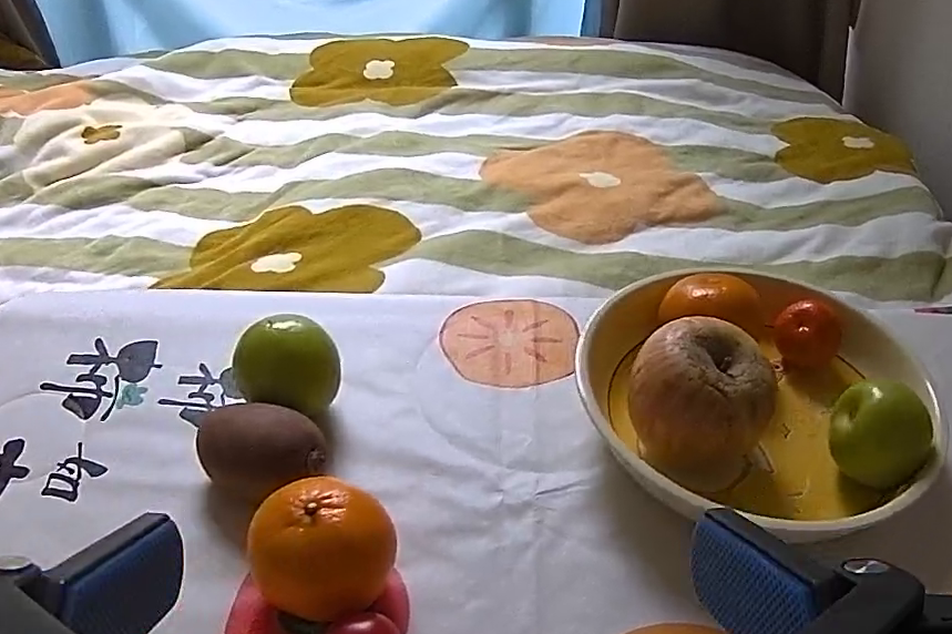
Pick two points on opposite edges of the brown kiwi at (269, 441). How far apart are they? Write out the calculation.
Physical size ≈ 5.6 cm
Edge pixels: (208, 477), (309, 418)
Apparent size = √((309 − 208)² + (477 − 418)²) = 117 px
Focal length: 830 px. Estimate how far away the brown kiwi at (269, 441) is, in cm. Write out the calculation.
Distance = focal length × physical size ÷ apparent size = 830 × 5.6 ÷ 117 = 39.7 cm
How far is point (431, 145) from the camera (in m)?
1.09
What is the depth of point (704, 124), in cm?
114.3
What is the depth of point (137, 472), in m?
0.40
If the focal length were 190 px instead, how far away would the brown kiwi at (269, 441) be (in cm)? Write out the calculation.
Distance = focal length × physical size ÷ apparent size = 190 × 5.6 ÷ 117 = 9.1 cm
